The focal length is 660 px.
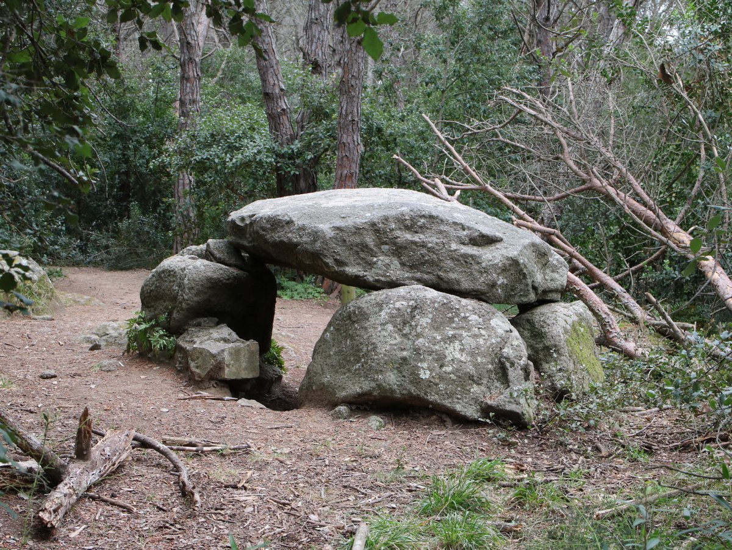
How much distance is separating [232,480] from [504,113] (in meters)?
10.9

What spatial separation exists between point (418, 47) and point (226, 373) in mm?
11502

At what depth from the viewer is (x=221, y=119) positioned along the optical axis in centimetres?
1235

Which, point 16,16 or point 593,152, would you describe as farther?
point 593,152

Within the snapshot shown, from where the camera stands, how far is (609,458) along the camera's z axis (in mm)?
4301

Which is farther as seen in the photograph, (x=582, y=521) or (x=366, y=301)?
(x=366, y=301)

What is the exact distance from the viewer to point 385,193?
5.98 meters

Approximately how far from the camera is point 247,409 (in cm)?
519

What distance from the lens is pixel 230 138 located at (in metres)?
12.3

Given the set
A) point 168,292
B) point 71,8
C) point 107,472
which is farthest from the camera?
point 71,8

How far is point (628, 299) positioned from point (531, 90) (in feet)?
25.0

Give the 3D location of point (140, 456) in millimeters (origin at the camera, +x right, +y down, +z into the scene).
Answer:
(-1377, 1111, 4008)

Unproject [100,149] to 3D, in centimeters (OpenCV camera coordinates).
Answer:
(-607, -286, 1502)

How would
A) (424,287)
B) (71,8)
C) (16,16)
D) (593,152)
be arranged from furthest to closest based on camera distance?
(71,8) > (593,152) > (424,287) > (16,16)

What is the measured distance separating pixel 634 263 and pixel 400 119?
18.3ft

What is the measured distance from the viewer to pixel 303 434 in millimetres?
4629

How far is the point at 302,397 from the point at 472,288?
164cm

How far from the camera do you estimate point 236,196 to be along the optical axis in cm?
1312

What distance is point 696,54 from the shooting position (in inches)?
351

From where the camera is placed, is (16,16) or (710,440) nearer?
(16,16)

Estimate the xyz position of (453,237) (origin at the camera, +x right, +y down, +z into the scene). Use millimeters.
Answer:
(704, -304, 5277)

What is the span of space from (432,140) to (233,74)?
11.9m

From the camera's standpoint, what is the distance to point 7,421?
10.1 ft
